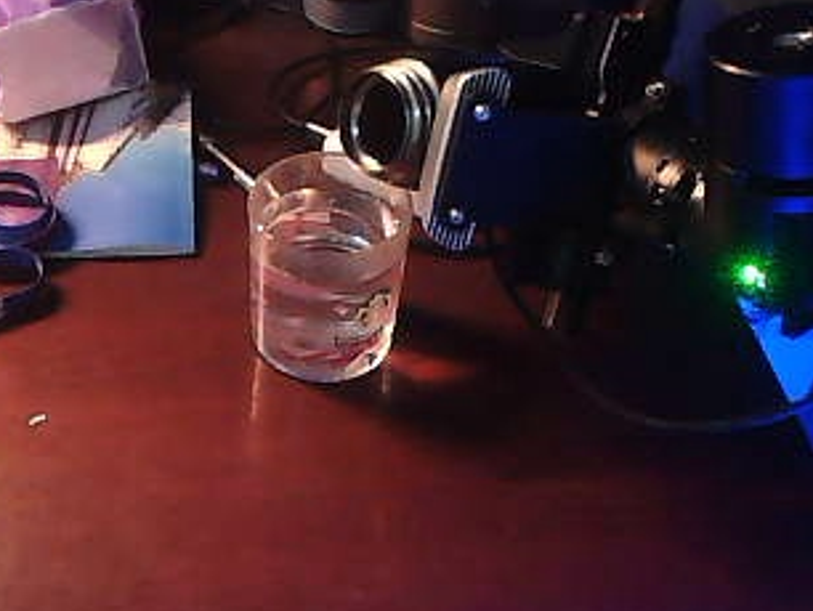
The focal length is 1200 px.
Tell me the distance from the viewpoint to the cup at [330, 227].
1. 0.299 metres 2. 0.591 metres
2.
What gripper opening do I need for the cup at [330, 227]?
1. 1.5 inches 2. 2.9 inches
2.
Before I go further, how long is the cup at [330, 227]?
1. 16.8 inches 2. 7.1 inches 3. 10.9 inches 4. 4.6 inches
4.
